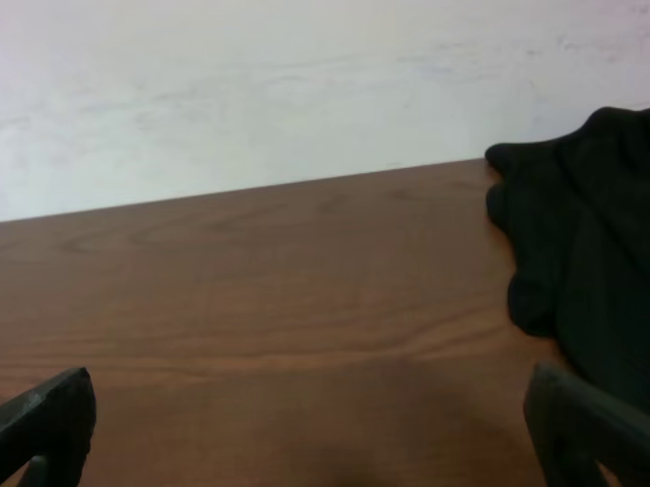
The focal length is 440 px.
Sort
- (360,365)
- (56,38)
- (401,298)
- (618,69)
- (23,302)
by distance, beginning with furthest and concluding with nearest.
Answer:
(618,69)
(56,38)
(23,302)
(401,298)
(360,365)

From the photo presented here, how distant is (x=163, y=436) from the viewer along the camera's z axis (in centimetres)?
28.7

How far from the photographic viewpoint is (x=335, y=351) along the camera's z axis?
335 millimetres

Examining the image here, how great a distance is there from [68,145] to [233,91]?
236 mm

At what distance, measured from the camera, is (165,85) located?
0.526 meters

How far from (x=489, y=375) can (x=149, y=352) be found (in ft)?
0.860

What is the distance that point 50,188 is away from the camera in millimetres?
595

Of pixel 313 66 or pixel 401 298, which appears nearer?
pixel 401 298

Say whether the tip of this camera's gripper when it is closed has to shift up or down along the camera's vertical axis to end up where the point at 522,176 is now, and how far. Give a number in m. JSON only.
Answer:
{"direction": "up", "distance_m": 0.109}

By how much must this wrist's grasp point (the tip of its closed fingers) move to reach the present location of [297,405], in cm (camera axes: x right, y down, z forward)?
(-1.5, 7.5, 20.1)

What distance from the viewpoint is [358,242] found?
0.462 meters

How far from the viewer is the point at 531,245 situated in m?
0.386

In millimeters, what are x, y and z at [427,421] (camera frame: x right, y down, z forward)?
(63, 111, 275)

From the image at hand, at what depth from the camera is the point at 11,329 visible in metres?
0.404

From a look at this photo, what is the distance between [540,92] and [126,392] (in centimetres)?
56.0

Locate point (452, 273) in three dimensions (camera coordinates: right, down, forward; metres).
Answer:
(0.114, 0.027, 0.398)

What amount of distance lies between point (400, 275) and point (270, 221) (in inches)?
7.47

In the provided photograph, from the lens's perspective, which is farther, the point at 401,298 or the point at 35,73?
the point at 35,73

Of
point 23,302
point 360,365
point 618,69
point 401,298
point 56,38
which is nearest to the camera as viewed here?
point 360,365

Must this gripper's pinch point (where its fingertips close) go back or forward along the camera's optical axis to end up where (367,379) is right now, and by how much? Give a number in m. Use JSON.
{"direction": "forward", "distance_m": 0.214}

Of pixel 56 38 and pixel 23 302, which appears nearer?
pixel 23 302

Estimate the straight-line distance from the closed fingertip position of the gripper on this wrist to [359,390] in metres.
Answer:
0.219

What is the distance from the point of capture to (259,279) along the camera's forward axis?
1.405 ft

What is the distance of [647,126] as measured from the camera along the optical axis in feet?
1.560

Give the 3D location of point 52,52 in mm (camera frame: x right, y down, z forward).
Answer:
(-324, -228, 503)

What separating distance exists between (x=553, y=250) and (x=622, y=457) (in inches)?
13.26

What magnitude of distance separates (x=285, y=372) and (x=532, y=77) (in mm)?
463
